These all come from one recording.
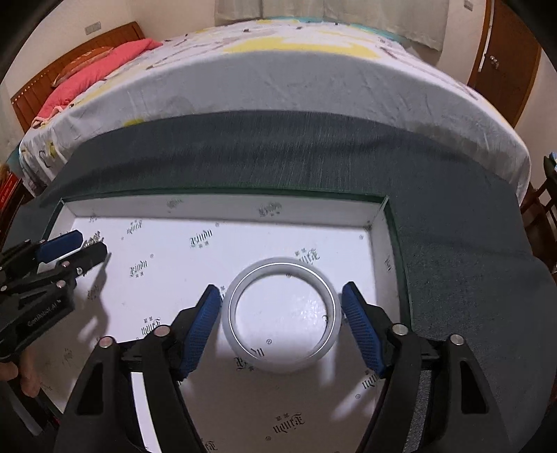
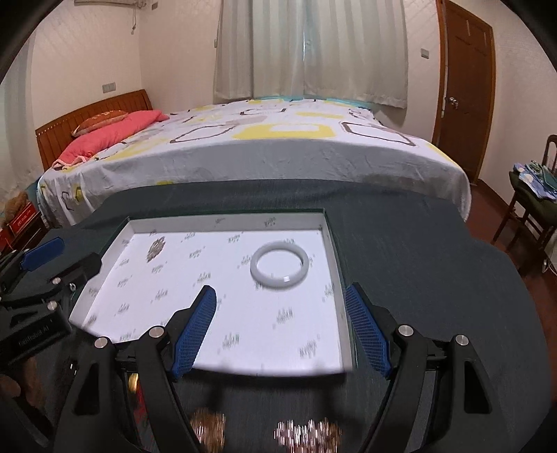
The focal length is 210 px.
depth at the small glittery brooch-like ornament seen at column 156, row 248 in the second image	0.284 m
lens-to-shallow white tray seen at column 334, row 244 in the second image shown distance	0.237 m
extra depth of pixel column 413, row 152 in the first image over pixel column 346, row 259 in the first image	0.082 m
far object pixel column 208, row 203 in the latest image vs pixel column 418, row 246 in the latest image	Pixel column 208, row 203 in the latest image
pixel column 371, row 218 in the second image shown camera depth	0.338 m
